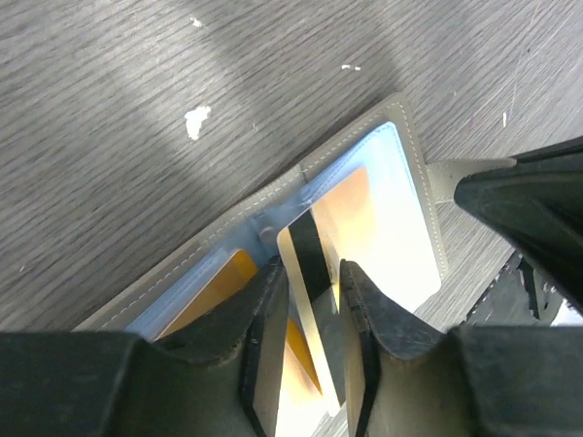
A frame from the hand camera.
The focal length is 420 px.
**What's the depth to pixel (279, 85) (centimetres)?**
14.1

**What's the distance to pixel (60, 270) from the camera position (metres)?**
0.115

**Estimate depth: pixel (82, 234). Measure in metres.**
0.116

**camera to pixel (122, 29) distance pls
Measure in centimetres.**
11.0

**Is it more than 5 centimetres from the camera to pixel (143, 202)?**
Yes.

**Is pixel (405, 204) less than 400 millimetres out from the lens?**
Yes.

